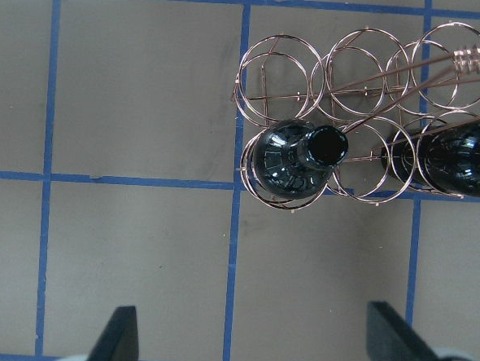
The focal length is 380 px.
| the bottle at <448, 152> side relative to gripper (left/right) | right |
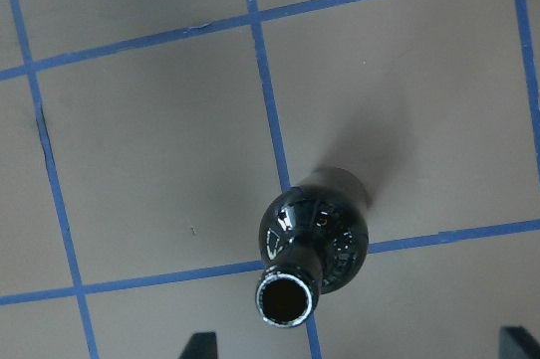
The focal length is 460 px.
| the bottle side relative to gripper (left/right) | left |
